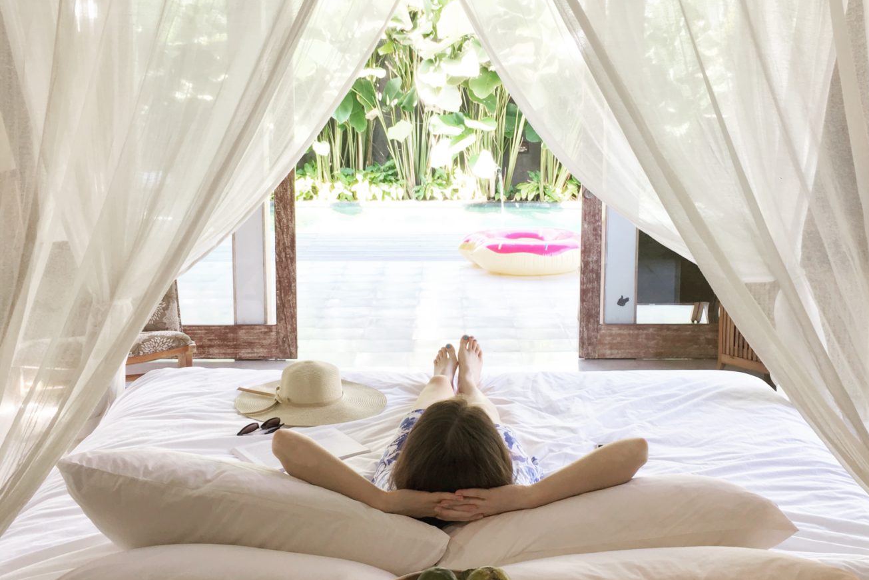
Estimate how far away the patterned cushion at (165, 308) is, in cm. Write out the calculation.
Edges: (174, 280), (173, 331)
Actual size ≈ 23.5 cm
Apparent size = √((174 − 173)² + (331 − 280)²) = 51 px
Focal length ≈ 990 px
Depth = focal length × actual size / apparent size = 990 × 23.5 / 51 = 456.2 cm
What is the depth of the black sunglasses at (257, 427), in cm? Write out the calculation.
Edges: (236, 433), (282, 423)
Actual size ≈ 13.1 cm
Apparent size = √((282 − 236)² + (433 − 423)²) = 47 px
Depth = focal length × actual size / apparent size = 990 × 13.1 / 47 = 275.9 cm
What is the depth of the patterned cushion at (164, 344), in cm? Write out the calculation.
Edges: (128, 356), (193, 342)
Actual size ≈ 29.0 cm
Apparent size = √((193 − 128)² + (356 − 342)²) = 66 px
Depth = focal length × actual size / apparent size = 990 × 29.0 / 66 = 435.0 cm
